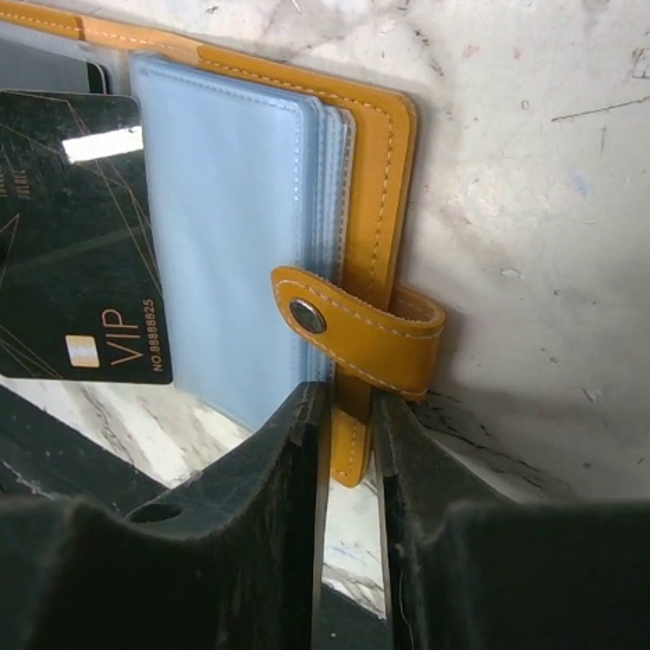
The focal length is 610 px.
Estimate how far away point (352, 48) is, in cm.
11.9
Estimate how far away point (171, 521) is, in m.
0.069
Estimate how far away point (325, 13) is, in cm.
12.0
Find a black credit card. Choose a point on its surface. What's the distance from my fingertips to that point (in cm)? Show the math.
Where the fingertips would meet: at (351, 396), depth ≈ 14.9 cm
Black credit card: at (38, 152), depth ≈ 15.2 cm
Ahead = object depth − fingertip depth = 15.2 − 14.9 = 0.3 cm
Right of the fingertips ≈ -8.0 cm
Down from the fingertips ≈ -6.1 cm
Straight-line distance = √(ahead² + right² + down²) = √(0.3² + (-8.0)² + (-6.1)²) = 10.1 cm
